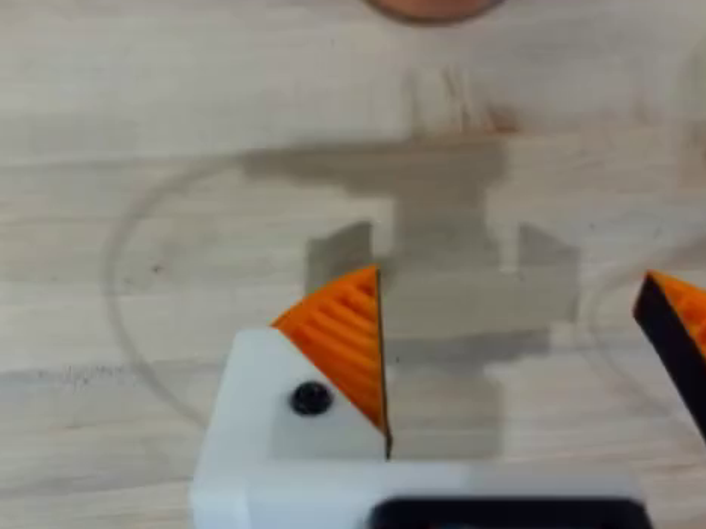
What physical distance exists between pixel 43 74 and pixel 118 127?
0.187ft

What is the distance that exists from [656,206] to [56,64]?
41.1cm

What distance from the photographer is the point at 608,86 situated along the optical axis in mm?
362

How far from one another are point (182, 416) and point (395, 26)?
302 mm

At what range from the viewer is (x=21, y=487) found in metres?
0.40

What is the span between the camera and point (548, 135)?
36.6 cm

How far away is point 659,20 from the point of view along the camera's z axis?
358mm

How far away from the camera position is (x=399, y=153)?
36.9cm

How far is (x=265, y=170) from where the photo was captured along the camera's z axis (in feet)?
1.22

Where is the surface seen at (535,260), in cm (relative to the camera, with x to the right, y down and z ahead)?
(12.7, -0.3, 37.5)

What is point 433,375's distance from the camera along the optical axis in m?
0.39

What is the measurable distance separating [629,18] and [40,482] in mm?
514

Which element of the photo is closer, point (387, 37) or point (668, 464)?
point (387, 37)

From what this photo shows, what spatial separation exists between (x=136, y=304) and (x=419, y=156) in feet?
0.71

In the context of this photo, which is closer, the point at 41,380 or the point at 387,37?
the point at 387,37

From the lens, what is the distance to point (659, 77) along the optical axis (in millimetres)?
361

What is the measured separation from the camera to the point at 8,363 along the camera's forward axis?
15.29 inches

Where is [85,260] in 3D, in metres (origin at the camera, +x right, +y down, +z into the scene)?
(-0.179, -0.003, 0.380)

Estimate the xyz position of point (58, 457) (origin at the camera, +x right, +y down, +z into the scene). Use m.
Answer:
(-0.205, 0.135, 0.395)

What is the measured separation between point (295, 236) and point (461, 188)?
11.8cm
